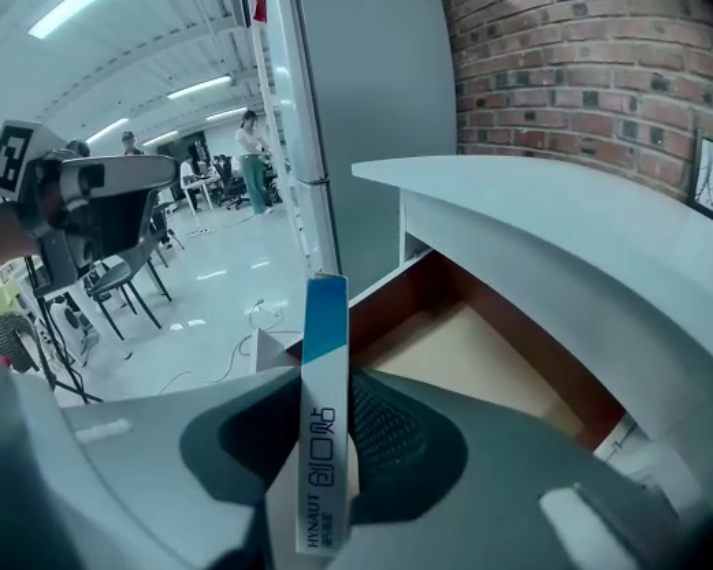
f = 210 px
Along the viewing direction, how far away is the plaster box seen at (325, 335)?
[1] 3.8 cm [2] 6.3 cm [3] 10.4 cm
[3] 10.4 cm
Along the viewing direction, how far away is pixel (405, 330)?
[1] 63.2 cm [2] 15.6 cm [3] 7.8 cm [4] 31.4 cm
[4] 31.4 cm
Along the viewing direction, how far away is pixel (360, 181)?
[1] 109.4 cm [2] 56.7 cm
[2] 56.7 cm
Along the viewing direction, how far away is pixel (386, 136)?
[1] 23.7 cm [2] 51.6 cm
[2] 51.6 cm
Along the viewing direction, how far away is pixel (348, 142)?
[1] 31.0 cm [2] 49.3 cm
[2] 49.3 cm
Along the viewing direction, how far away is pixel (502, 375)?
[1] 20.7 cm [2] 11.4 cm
[1] 20.7 cm
